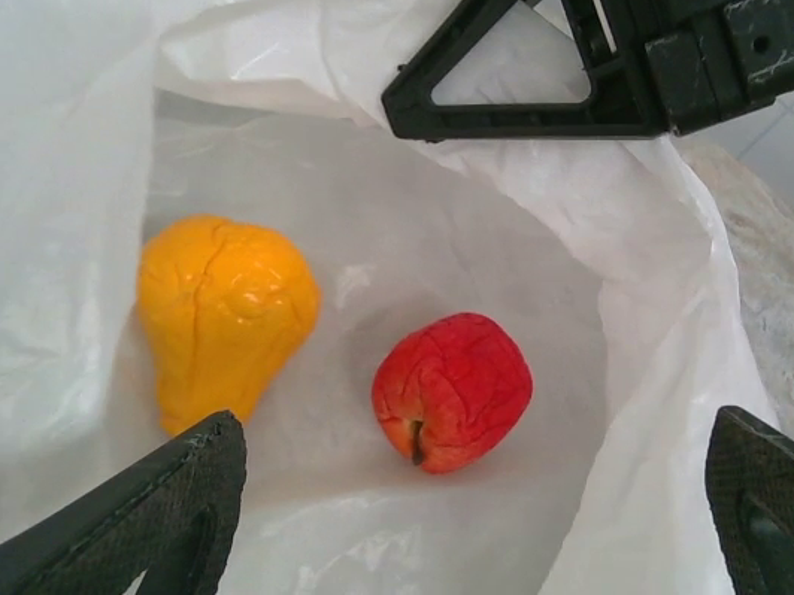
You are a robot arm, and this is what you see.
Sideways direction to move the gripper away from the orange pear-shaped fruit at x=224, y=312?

right

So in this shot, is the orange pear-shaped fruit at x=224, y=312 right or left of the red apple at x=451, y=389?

left

